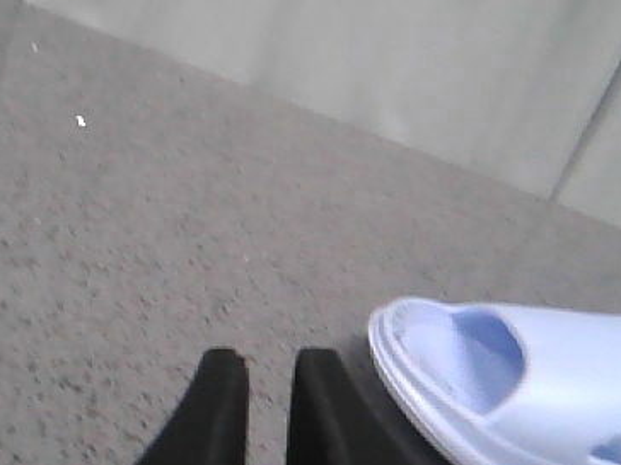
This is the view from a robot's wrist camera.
The z-distance from the camera to the slipper near (x=615, y=428) is 28.6 centimeters.
The point at (x=336, y=336) has a depth from the camera of 34.6 centimeters.
The additional distance from the camera to the point at (x=96, y=181), beyond the point at (x=275, y=457), is 11.5 centimeters.
Out of the point at (x=449, y=350) and the point at (x=7, y=309), closest to the camera is the point at (x=7, y=309).
Along the camera's viewing axis, the point at (x=91, y=360) is 26.8 centimeters out.
From where the picture was taken, the point at (x=487, y=48) is about 61.8 centimeters away.
As the crow flies, the slipper near (x=615, y=428) to the point at (x=275, y=457) is 11.2 centimeters.
